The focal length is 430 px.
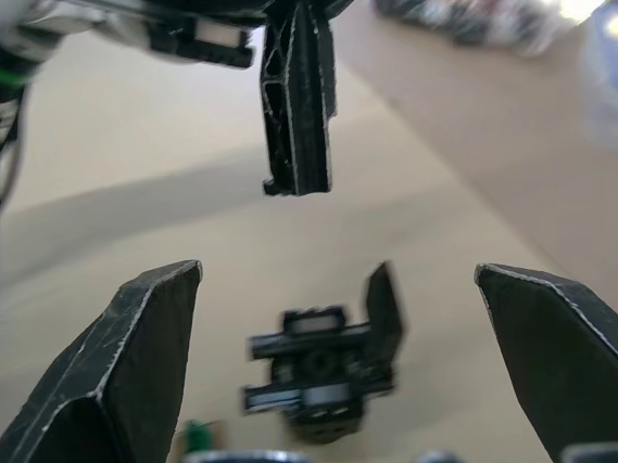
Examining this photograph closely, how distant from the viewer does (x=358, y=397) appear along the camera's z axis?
208 mm

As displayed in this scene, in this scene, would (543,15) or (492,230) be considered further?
(543,15)

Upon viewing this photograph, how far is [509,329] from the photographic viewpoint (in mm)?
90

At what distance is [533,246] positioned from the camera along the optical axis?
346 mm

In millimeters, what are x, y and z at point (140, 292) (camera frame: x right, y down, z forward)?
(-29, 11, 75)

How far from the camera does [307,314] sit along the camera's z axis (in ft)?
0.760

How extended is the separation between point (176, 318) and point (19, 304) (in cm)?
28.7

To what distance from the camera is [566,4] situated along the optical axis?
53.7cm

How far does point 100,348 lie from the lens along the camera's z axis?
0.065 metres

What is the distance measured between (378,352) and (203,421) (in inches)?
4.76

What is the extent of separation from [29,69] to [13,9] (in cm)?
4.4

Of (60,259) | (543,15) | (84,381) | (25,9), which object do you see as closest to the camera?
(84,381)

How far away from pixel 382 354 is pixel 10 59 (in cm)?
25.5

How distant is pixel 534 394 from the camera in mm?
81

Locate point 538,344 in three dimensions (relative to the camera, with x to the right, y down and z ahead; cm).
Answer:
(4.3, 2.1, 7.9)

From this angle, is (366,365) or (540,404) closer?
(540,404)

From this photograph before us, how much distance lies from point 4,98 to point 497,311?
292 mm

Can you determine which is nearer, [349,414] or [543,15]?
[349,414]

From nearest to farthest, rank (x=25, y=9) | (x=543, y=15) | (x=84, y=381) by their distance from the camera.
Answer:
(x=84, y=381) → (x=25, y=9) → (x=543, y=15)

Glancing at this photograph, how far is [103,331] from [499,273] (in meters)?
0.078

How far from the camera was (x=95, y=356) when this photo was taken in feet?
0.207

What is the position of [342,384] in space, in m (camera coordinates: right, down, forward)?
(0.017, 0.075, 0.210)

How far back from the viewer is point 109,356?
63 mm
